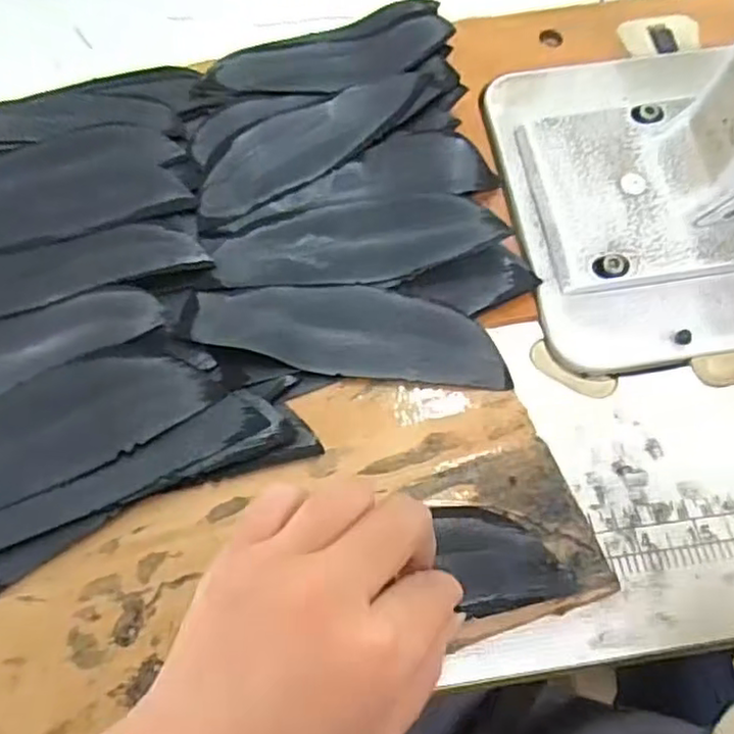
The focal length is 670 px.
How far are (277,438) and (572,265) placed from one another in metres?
0.162

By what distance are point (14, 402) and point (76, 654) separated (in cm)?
10.7

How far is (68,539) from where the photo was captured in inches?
10.59

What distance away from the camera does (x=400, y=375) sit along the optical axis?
302mm

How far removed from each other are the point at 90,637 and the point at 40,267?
0.174 m

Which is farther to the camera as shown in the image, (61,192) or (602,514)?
(61,192)

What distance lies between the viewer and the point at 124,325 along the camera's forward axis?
0.292 meters

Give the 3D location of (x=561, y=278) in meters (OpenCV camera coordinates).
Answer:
(0.093, -0.043, 0.323)

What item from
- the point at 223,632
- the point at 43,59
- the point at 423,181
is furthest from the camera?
the point at 43,59

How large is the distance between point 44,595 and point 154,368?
0.326ft

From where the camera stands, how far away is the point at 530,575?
0.260 meters

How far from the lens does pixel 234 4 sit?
0.466 m

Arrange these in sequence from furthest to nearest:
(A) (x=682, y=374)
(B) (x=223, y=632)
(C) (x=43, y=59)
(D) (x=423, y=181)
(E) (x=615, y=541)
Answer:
(C) (x=43, y=59)
(D) (x=423, y=181)
(A) (x=682, y=374)
(E) (x=615, y=541)
(B) (x=223, y=632)

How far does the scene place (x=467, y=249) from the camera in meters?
0.322

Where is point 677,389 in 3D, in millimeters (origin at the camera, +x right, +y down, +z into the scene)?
(142, 10, 309)

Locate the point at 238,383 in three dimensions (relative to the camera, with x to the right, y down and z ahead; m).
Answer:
(-0.057, 0.007, 0.297)

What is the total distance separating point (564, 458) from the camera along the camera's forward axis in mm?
291

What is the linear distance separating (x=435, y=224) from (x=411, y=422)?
0.338ft

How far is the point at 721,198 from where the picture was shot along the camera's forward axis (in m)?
0.310

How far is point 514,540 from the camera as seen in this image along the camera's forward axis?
0.870 ft

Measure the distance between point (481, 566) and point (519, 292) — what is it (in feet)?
0.440

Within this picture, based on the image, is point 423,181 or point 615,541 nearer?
point 615,541

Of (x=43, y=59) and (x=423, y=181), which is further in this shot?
(x=43, y=59)
